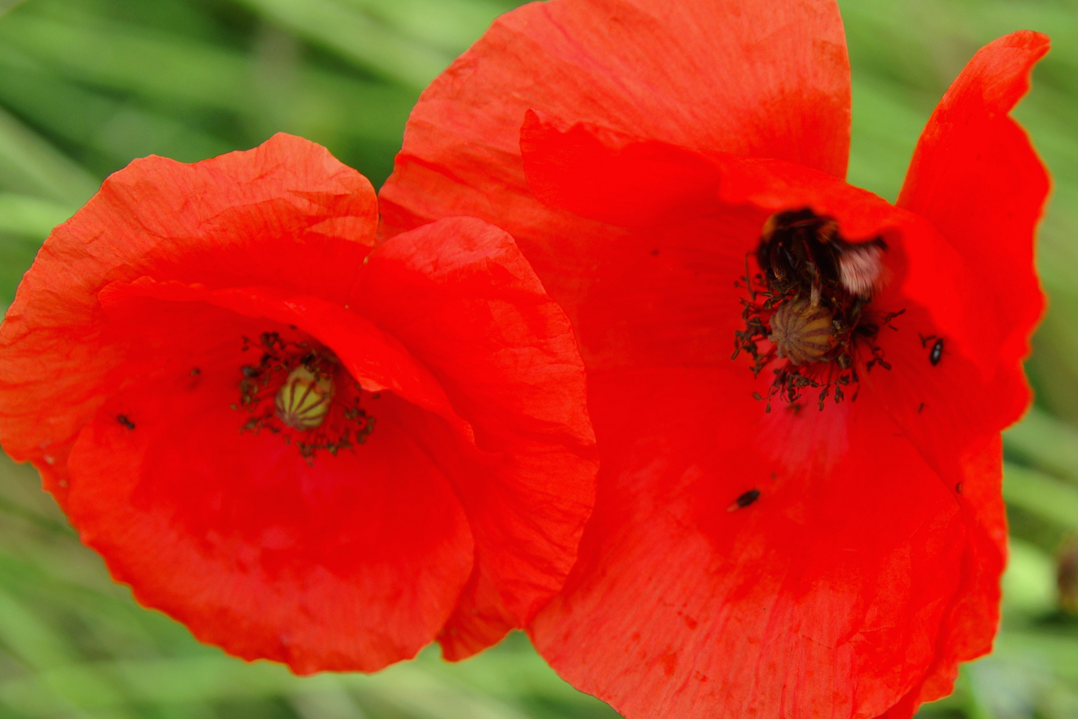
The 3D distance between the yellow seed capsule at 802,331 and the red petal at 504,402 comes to 0.038 m.
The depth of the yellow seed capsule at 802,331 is 0.184 m.
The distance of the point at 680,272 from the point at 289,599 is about 0.061 m.
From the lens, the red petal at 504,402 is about 0.171 m away.
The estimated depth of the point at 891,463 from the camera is 0.183 m.
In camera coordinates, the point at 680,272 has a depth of 0.194 m.
